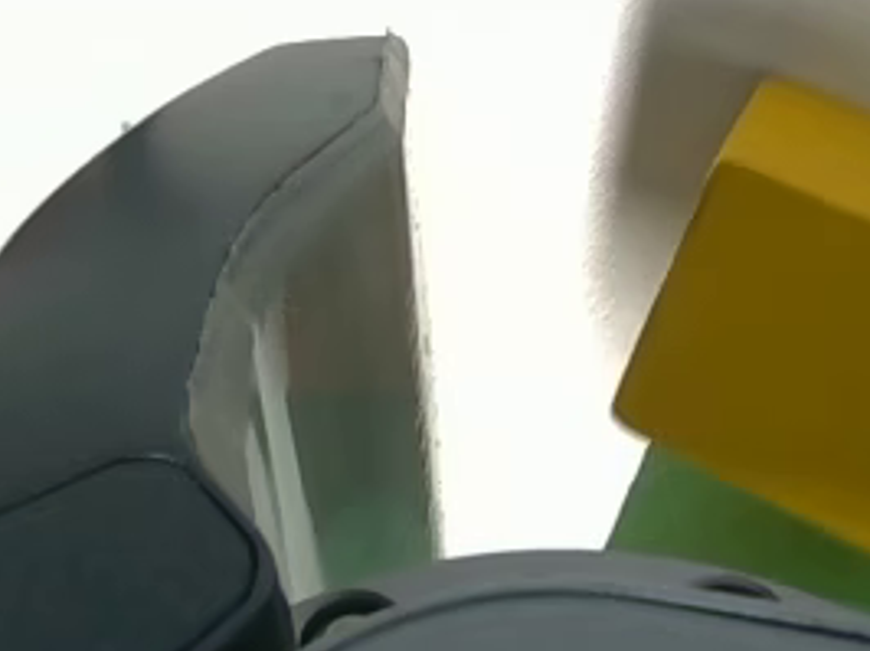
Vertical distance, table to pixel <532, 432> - 0.0cm.
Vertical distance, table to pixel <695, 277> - 4.0cm.
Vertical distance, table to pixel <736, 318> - 4.0cm.
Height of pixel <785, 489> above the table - 4.1cm.
